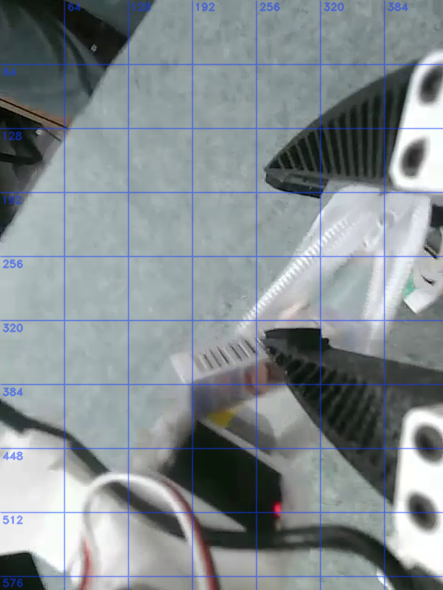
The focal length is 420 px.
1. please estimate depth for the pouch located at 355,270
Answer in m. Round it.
0.15
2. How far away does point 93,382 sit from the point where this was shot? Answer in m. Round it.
0.46
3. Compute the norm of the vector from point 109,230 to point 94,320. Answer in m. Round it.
0.10
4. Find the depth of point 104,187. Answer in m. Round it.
0.45
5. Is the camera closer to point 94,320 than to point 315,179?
nope
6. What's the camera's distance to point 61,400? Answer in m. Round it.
0.49
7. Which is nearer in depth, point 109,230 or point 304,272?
point 304,272
